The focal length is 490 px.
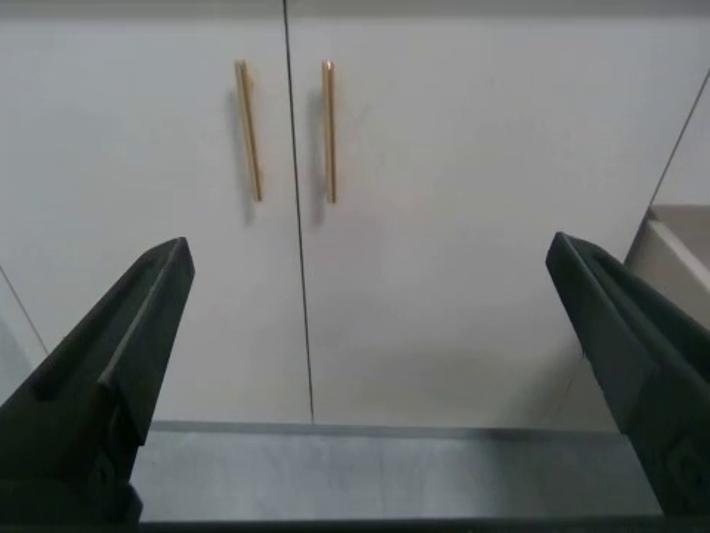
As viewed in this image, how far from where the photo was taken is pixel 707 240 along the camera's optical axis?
69.7 cm

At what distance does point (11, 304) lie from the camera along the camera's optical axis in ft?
2.089

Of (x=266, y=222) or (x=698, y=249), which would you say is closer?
(x=266, y=222)

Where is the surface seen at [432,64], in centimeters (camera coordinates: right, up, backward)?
(7.3, 19.3, -46.6)

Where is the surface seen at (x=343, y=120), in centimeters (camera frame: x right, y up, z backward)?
(-1.2, 15.0, -50.0)

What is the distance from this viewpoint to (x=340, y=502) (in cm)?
83.3

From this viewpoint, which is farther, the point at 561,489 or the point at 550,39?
the point at 561,489

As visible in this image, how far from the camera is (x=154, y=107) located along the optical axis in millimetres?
483

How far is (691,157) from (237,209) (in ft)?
1.662

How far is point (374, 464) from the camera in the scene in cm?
88.8

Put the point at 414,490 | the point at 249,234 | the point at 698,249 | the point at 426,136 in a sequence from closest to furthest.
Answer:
the point at 426,136 < the point at 249,234 < the point at 698,249 < the point at 414,490

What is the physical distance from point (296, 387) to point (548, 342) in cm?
38.7

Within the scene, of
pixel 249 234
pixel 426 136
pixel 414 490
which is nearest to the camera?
pixel 426 136

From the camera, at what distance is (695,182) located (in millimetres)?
554

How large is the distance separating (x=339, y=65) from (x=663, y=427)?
17.48 inches

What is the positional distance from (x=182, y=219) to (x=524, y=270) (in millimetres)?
430

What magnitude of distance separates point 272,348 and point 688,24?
0.604m

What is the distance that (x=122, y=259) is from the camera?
23.59 inches

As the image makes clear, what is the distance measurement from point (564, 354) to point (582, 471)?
0.313 m

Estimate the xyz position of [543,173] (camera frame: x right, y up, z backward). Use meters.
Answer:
(0.208, 0.102, -0.544)

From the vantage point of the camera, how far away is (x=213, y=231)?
57.9cm

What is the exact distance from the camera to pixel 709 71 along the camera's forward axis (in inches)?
18.92

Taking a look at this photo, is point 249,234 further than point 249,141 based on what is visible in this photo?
Yes
